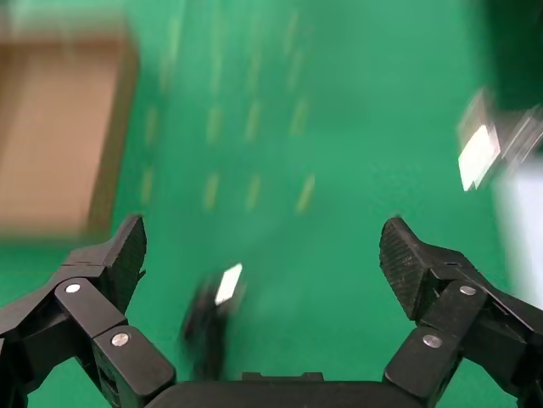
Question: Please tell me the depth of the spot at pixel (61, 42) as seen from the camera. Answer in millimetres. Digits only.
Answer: 364

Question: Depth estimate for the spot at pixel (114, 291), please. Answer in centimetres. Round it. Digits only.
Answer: 11

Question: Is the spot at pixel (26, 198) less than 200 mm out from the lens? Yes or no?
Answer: No.

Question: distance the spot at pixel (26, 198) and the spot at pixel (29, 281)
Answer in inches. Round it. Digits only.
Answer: 3

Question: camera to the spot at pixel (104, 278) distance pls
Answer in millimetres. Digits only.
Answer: 108

